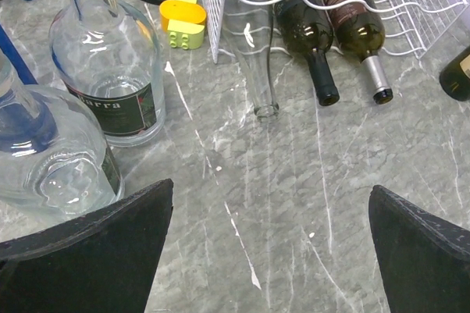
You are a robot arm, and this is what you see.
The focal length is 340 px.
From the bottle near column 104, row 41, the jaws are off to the right as seen in the photo.
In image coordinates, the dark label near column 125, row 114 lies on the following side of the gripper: left.
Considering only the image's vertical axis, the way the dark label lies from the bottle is down.
